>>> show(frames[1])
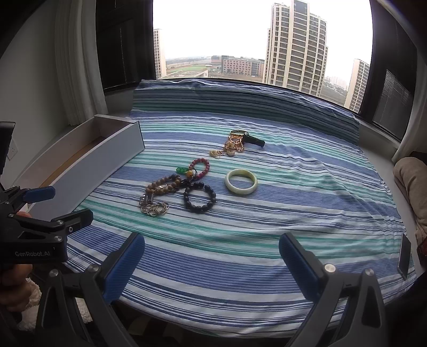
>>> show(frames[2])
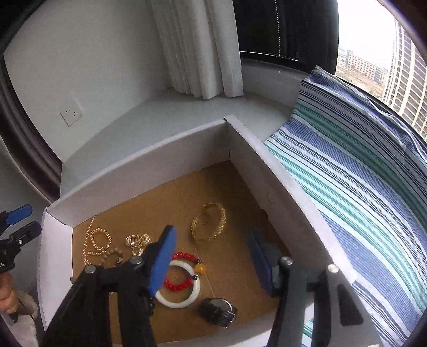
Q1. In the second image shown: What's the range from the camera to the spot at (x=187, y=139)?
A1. Approx. 0.275 meters.

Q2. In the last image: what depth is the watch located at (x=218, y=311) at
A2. Approx. 0.155 meters.

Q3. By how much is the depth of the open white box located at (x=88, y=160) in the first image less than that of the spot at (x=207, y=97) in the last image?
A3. 0.224 meters.

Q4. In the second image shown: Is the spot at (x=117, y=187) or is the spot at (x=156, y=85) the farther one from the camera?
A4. The spot at (x=156, y=85).

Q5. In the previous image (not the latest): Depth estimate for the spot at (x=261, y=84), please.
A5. Approx. 0.678 meters.

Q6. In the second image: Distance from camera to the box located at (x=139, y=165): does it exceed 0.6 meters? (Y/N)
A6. N.

